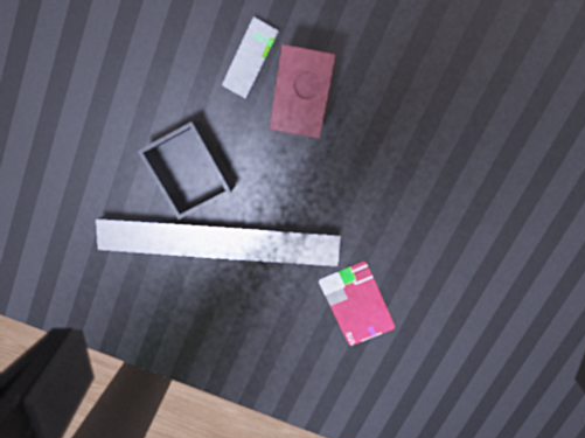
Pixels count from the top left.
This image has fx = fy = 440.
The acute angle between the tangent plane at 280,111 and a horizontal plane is 0 deg.
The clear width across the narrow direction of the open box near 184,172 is 5.1 cm.
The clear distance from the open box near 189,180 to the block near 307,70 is 6.2 cm.
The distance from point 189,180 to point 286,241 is 11.4 cm.
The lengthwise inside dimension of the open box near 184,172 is 6.6 cm.
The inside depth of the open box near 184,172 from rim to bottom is 3.2 cm.
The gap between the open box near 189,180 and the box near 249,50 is 4.0 cm.
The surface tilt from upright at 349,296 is 90 deg.
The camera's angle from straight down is 15 deg.
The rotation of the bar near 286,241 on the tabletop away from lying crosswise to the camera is 4 deg.
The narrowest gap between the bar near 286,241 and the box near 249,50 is 12.6 cm.
